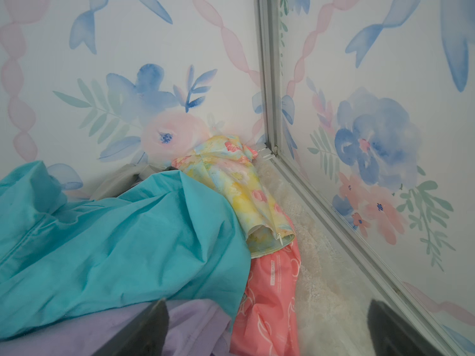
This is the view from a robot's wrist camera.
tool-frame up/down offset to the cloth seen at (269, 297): down by 15.4 cm
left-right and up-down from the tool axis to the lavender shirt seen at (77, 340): left by 15.7 cm, down by 9.7 cm
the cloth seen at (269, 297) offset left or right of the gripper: right by 0.4 cm
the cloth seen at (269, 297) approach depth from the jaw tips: 12.8 cm
